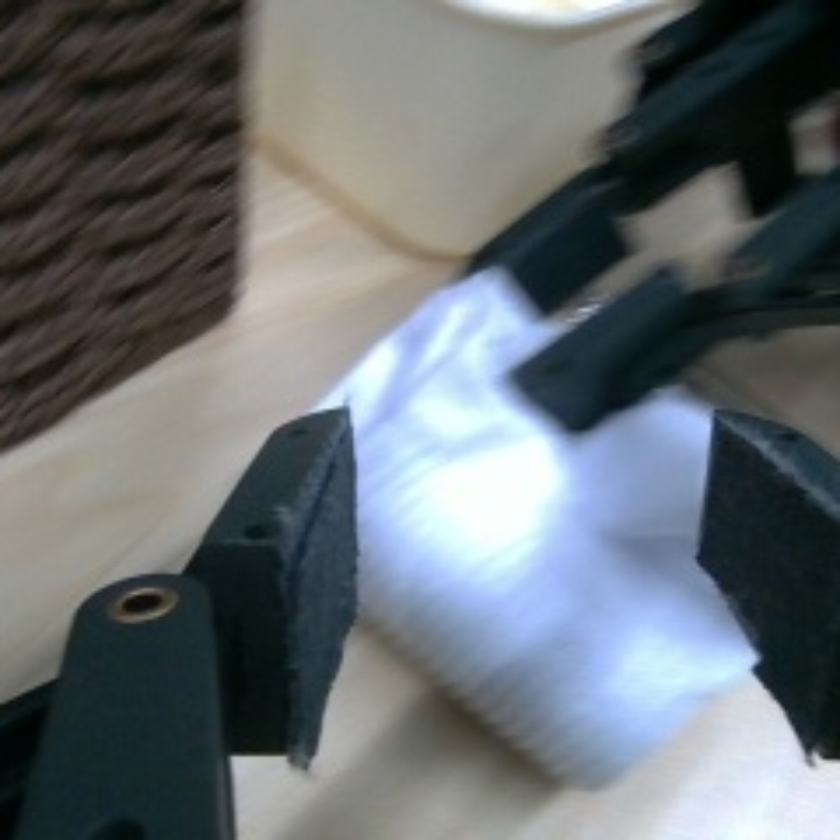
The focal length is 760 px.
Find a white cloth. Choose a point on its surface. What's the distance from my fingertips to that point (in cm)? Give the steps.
Where the fingertips would meet: at (530, 470), depth ≈ 11.4 cm
White cloth: at (540, 589), depth ≈ 13.0 cm
Forward = object depth - fingertip depth = 13.0 - 11.4 = 1.6 cm
Right of the fingertips ≈ 0.3 cm
Down from the fingertips ≈ 2.1 cm
Distance = sqrt(forward^2 + right^2 + down^2) = sqrt(1.6^2 + 0.3^2 + 2.1^2) = 2.7 cm
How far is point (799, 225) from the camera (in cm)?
12.8
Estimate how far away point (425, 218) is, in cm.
22.0
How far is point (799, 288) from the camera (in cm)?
12.9
